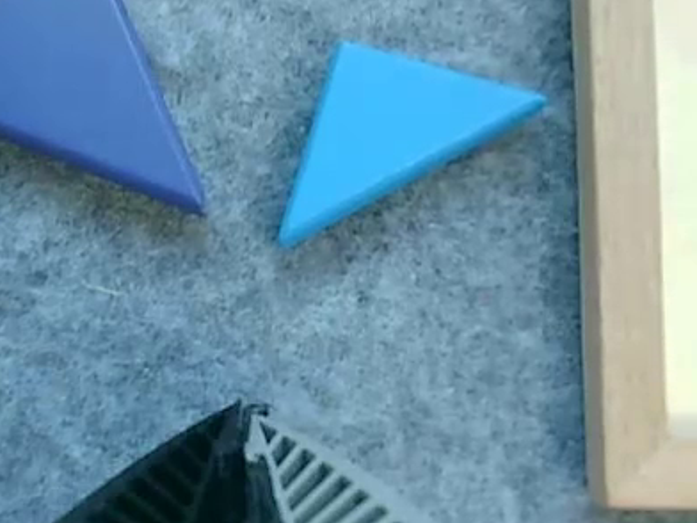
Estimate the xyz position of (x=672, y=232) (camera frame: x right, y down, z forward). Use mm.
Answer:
(51, -4, 133)

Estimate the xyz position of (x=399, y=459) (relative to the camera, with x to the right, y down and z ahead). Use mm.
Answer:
(8, 32, 130)

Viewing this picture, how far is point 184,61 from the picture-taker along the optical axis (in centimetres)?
13.9

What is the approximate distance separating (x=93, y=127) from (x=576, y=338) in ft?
0.279

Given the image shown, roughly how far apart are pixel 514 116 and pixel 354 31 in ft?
0.103

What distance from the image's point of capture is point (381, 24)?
0.140m

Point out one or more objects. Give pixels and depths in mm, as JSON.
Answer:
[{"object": "dark blue triangle", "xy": [40, 72], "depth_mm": 128}]

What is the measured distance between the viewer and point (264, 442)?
0.113 metres

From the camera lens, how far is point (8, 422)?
0.130m

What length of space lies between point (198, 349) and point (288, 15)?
0.194 feet

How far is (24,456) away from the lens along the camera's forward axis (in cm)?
12.9

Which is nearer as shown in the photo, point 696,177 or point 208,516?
point 208,516

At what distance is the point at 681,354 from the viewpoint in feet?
0.430

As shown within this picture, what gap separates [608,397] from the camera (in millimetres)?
125

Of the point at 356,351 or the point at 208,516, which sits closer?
the point at 208,516

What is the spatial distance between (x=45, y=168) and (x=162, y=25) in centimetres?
3.2

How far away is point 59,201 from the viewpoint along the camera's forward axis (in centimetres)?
13.5
